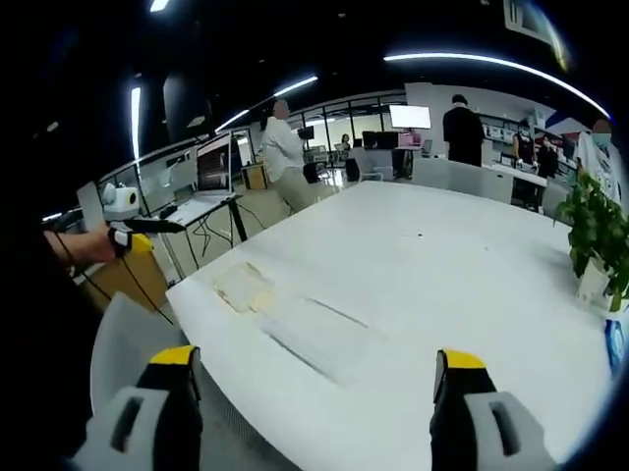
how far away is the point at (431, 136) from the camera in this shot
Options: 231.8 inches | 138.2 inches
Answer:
138.2 inches
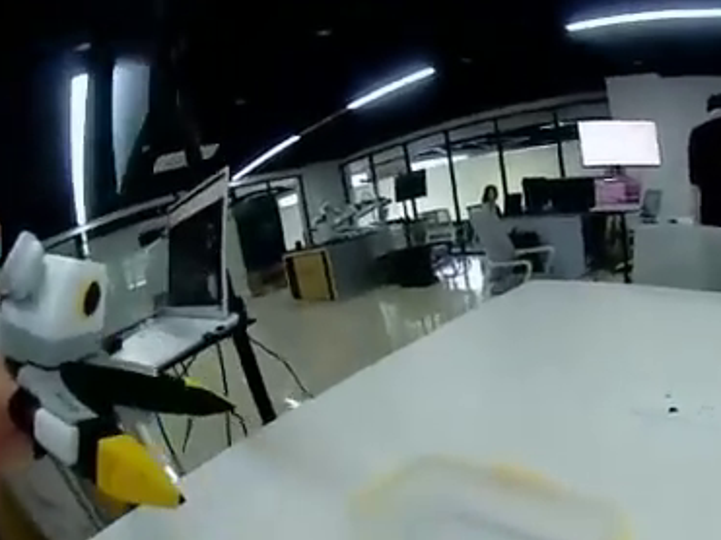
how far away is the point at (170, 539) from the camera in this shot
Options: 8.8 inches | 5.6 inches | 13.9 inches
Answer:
13.9 inches
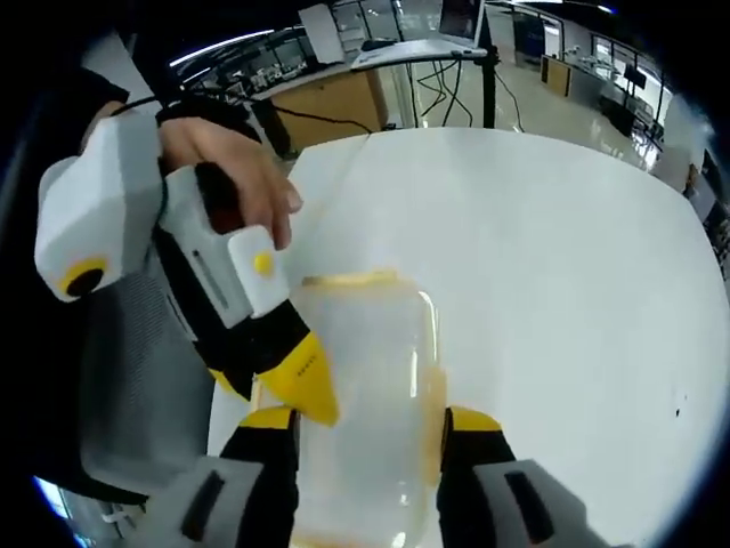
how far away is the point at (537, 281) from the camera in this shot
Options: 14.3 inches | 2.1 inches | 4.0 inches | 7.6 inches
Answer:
7.6 inches
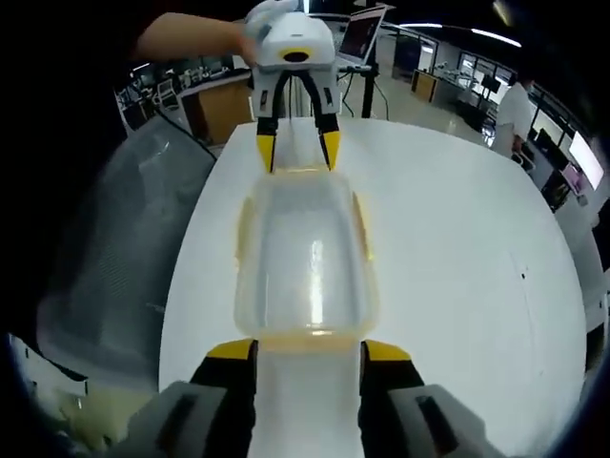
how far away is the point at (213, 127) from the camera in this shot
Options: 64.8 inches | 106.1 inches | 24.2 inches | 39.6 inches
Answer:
64.8 inches
